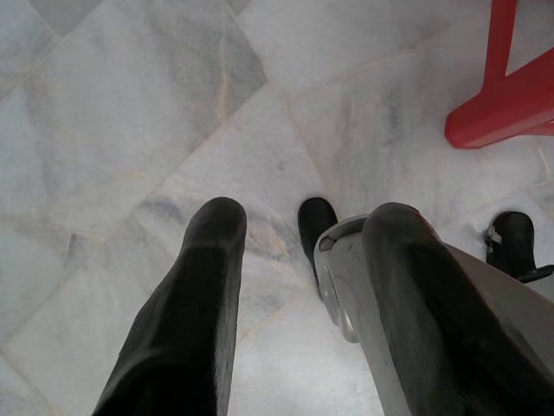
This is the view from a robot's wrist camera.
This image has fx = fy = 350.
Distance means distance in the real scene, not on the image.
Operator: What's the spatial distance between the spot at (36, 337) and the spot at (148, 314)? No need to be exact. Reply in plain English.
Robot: 808 millimetres
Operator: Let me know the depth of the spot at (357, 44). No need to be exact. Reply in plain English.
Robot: Estimated at 623 millimetres.
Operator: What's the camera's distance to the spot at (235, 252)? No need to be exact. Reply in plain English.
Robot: It's 85 millimetres away.
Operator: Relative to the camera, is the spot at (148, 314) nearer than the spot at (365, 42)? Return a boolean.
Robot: true
